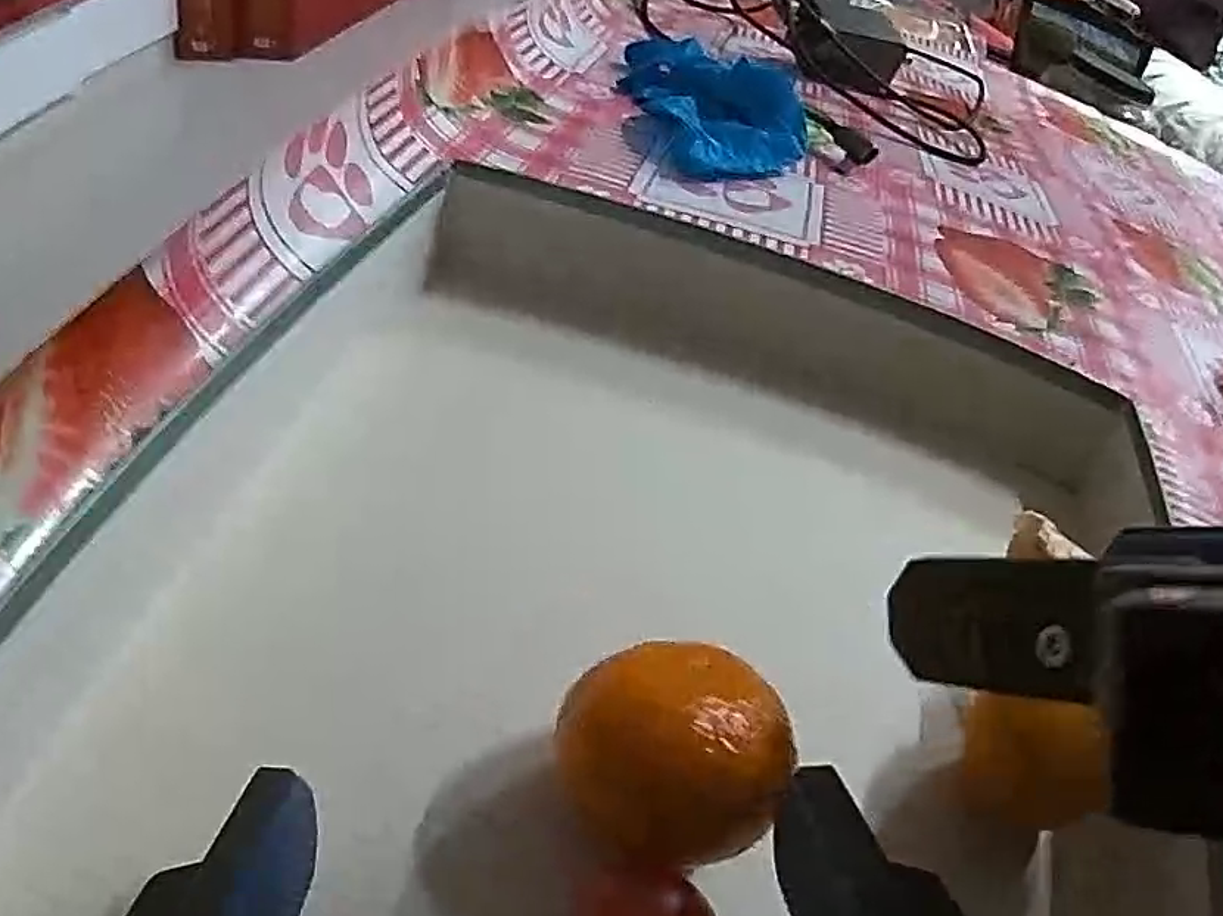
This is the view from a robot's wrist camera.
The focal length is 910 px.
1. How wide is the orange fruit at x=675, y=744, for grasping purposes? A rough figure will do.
3cm
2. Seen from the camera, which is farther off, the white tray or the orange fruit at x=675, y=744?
the white tray
